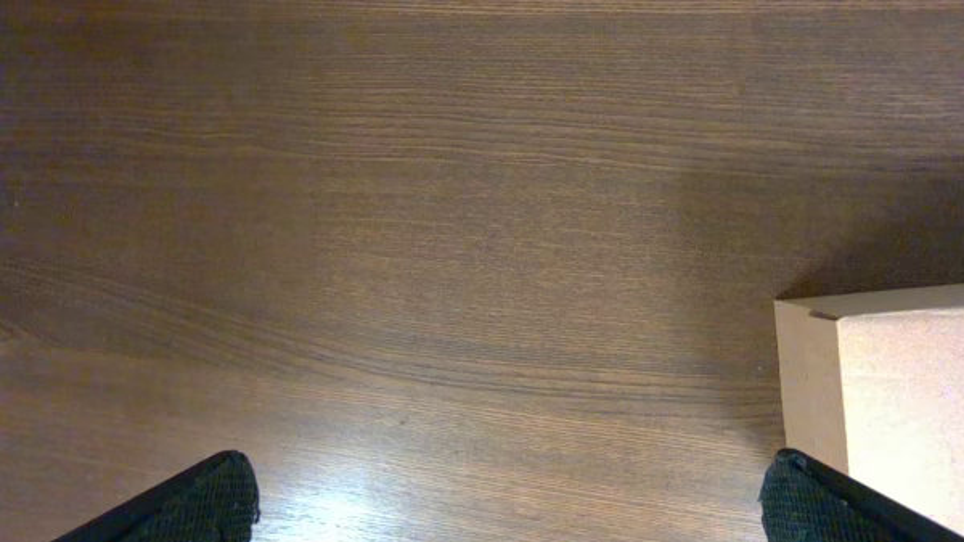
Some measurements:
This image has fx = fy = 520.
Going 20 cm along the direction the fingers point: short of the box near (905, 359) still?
no
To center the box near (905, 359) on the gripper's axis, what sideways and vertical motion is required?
right by 17.8 cm, down by 5.9 cm
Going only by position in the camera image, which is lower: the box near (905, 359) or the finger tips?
the finger tips
